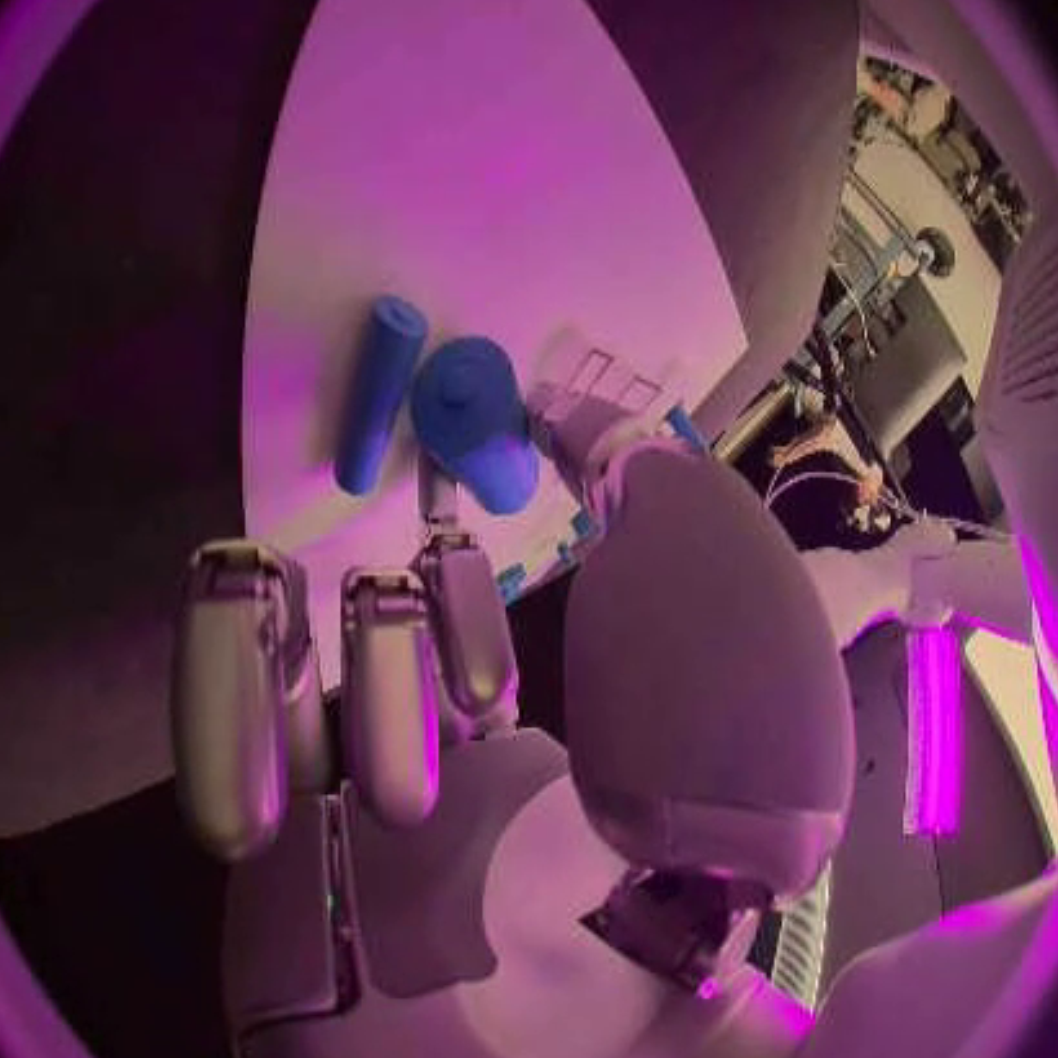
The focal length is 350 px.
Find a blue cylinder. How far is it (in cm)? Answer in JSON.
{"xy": [380, 390], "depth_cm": 7.9}
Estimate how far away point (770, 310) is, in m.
0.255
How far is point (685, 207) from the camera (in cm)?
10.5
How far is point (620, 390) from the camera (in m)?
0.151
